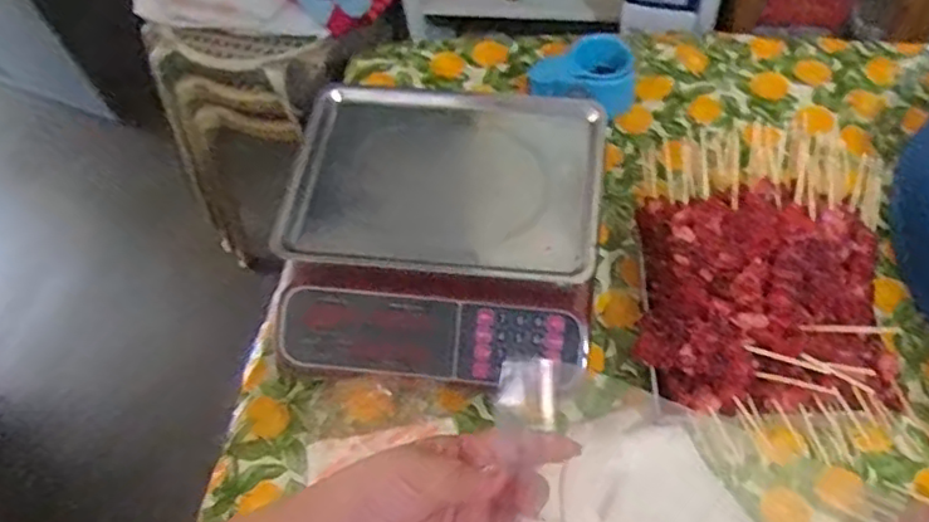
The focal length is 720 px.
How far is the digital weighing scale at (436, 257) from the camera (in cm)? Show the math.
Edges: (270, 239), (597, 237)
Real span ≈ 35.2 cm
Span in the image = √((597 − 270)² + (239 − 237)²) = 327 px
Depth = focal length × real span ÷ span in the image = 720 × 35.2 ÷ 327 = 77.5 cm
